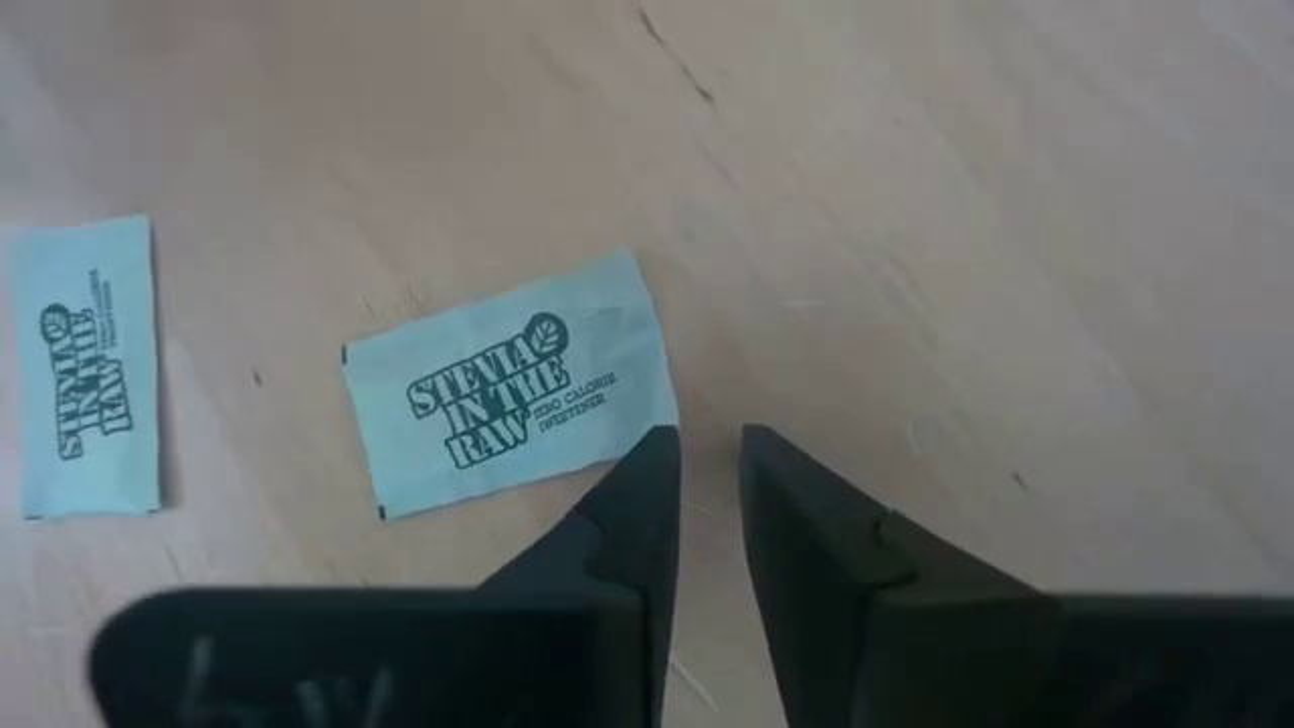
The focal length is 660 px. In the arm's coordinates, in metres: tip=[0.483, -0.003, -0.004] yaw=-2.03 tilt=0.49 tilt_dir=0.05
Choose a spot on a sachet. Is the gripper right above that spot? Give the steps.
Sachet: pixel (652, 395)
Spot straight below the gripper: (711, 477)
Offset right in the picture ~ -0.010 m
Offset up in the picture ~ 0.013 m
Picture right, in the arm's axes = (cos(yaw), sin(yaw)) = (cos(-2.03), sin(-2.03)) = (-0.443, -0.896)
Picture up, in the arm's axes = (-sin(yaw), cos(yaw)) = (0.896, -0.443)
Move = offset right * picture right + offset up * picture up = -0.010 * (-0.443, -0.896) + 0.013 * (0.896, -0.443) = (0.016, 0.003) m
Goal = tip + move = (0.483, -0.003) + (0.016, 0.003) = (0.499, 0.000) m
Distance to move = sqrt(0.016**2 + 0.003**2) = 0.016 m
Lined up (within 0.02 m)? 0.016 < 0.02, so yes
